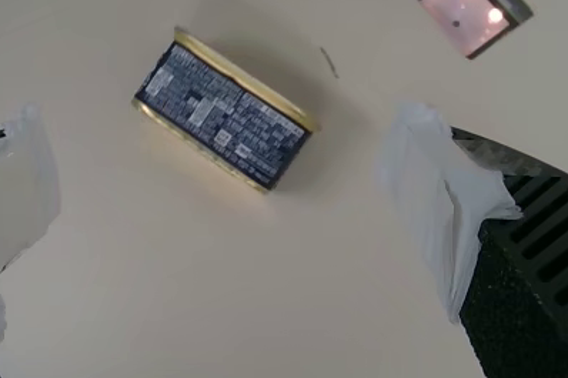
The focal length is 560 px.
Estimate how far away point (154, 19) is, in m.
0.366
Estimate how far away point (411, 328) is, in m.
0.331
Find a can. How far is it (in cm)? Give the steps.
Position in the image: (224, 114)
Opposite edges: (154, 65), (294, 159)
Apparent span = √((294 - 154)² + (159 - 65)²) = 169 px
Actual span ≈ 9.3 cm
Depth = focal length × actual span / apparent span = 560 × 9.3 / 169 = 30.8 cm
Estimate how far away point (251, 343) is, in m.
0.336
